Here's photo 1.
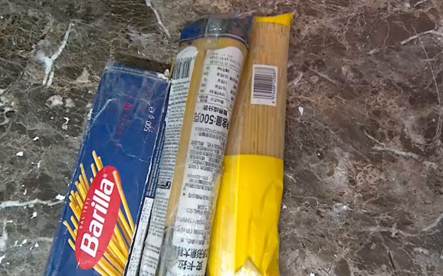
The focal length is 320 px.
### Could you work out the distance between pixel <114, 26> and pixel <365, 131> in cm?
29.1 cm

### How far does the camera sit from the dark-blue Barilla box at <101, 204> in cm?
29.5 cm

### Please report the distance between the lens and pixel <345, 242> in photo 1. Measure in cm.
30.4 cm

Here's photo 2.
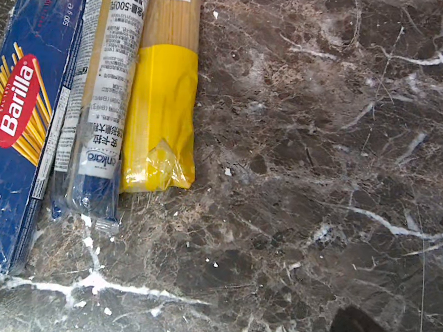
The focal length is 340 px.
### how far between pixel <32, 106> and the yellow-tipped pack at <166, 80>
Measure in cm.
12.1 cm

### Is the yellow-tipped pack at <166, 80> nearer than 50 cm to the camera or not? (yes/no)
Yes

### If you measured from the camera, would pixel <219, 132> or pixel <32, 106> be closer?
Pixel <32, 106>

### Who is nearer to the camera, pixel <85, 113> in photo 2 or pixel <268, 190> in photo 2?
Pixel <85, 113> in photo 2

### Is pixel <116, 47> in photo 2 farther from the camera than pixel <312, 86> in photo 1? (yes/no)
No

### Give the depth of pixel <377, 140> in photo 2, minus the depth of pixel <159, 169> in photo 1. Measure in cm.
5.7 cm

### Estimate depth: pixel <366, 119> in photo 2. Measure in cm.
36.3 cm

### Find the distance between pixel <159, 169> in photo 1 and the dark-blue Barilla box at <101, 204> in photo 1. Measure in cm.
5.5 cm

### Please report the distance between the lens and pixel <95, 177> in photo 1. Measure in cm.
30.3 cm

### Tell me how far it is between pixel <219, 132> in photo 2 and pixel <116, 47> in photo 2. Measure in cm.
12.5 cm

